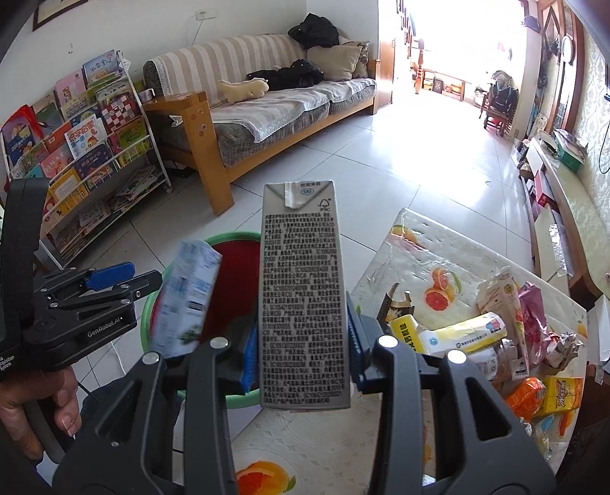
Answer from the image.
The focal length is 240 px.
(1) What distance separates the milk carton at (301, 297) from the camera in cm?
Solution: 9.3 cm
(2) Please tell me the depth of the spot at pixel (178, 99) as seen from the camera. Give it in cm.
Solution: 68.5 cm
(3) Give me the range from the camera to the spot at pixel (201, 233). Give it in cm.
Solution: 101.2 cm
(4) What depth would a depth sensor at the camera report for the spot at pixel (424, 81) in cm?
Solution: 333.6 cm
